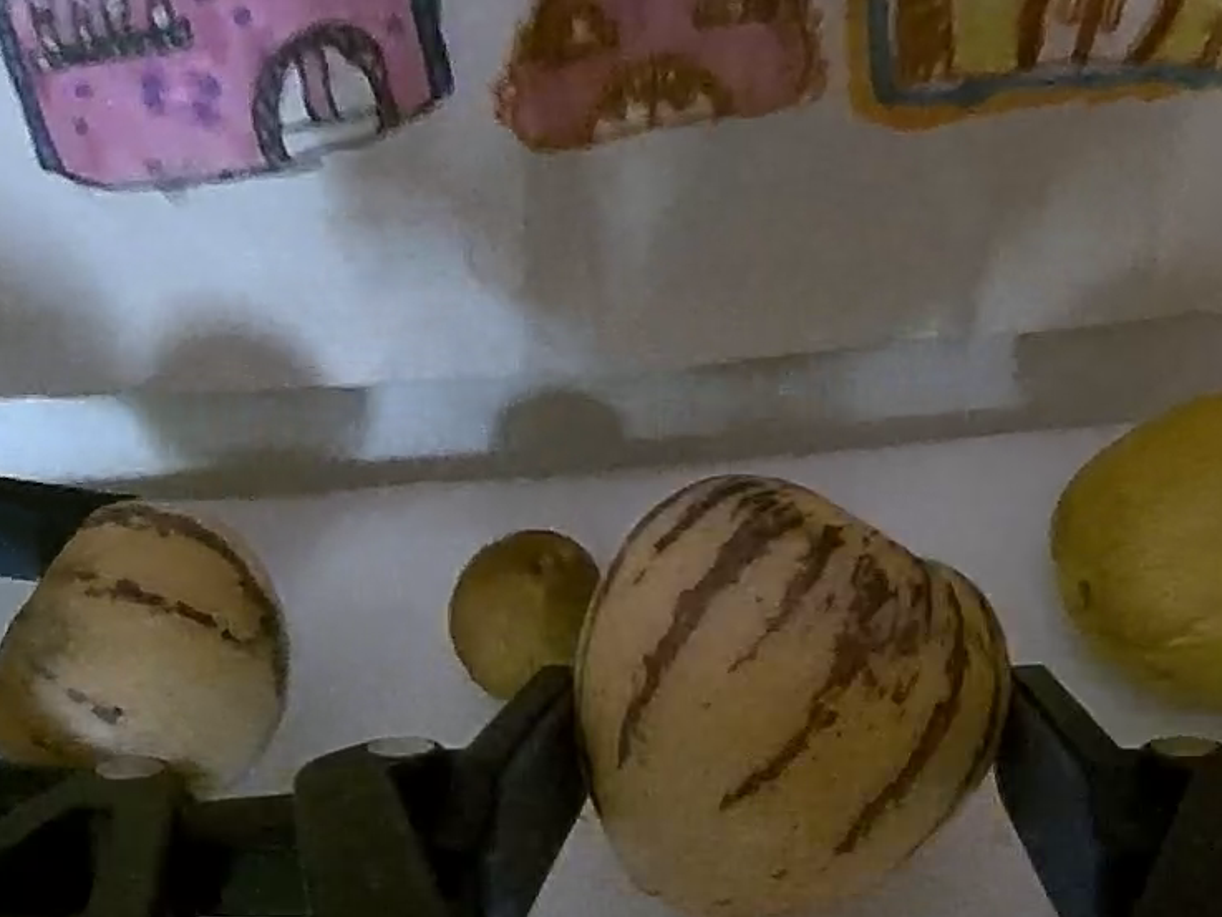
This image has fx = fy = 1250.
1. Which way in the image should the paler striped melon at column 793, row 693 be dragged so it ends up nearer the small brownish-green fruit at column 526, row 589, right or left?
left
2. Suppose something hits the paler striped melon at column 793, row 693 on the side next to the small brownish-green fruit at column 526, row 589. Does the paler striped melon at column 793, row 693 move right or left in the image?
right
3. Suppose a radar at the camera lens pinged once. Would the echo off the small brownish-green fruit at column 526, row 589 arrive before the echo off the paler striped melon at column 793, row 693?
no
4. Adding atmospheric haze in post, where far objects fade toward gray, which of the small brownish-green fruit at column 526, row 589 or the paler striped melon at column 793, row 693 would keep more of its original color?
the paler striped melon
